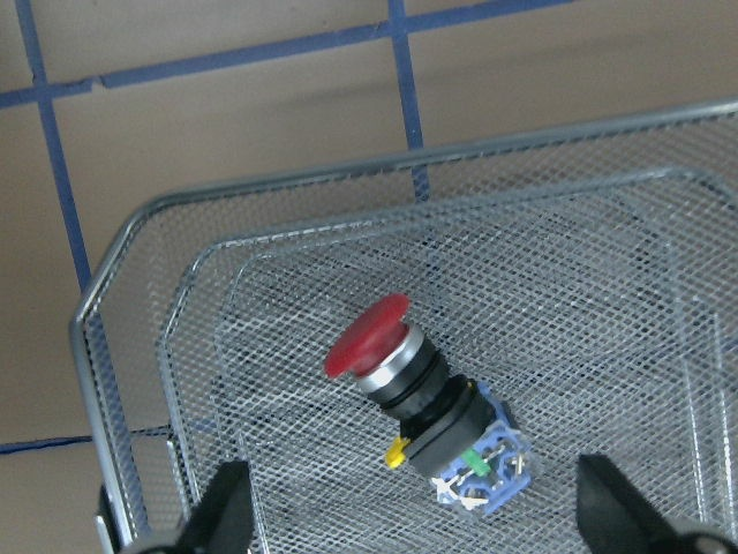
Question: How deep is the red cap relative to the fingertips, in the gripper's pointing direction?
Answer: ~66 mm

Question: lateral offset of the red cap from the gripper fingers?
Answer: left 11 mm

